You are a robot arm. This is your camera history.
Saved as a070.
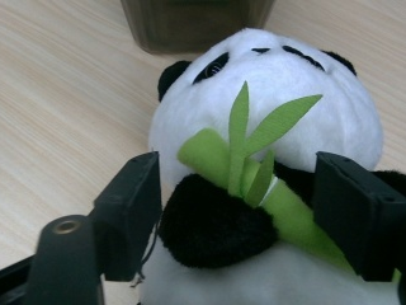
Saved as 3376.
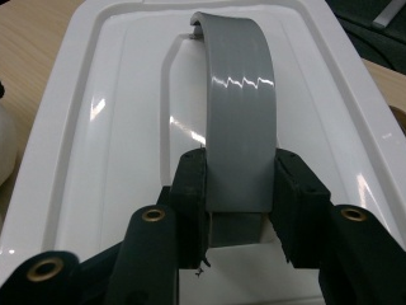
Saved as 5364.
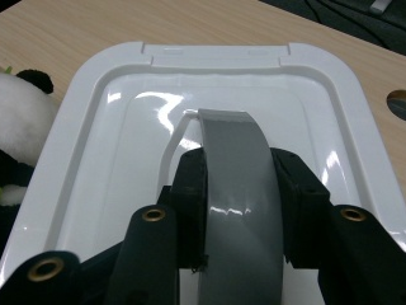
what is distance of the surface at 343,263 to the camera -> 6.2cm
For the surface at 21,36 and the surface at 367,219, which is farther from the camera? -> the surface at 21,36
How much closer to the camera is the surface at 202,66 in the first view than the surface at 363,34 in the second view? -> 120.8cm
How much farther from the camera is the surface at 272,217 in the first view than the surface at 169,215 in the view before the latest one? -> 3.2cm
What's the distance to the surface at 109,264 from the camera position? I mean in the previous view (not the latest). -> 6.6cm
